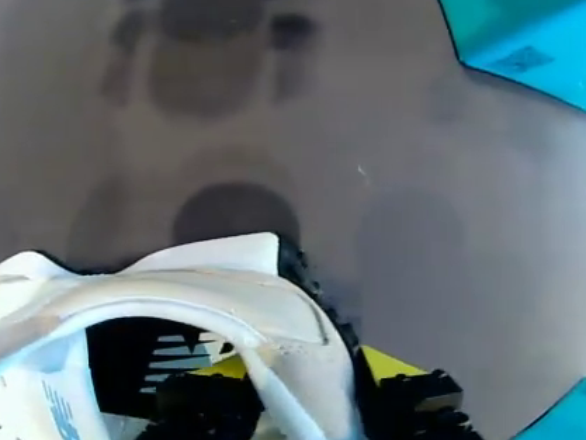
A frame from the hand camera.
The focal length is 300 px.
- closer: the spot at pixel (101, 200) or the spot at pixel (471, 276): The spot at pixel (101, 200).
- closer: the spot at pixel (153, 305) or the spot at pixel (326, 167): The spot at pixel (153, 305).
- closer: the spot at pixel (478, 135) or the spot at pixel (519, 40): The spot at pixel (519, 40).
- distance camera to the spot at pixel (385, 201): 17 centimeters.
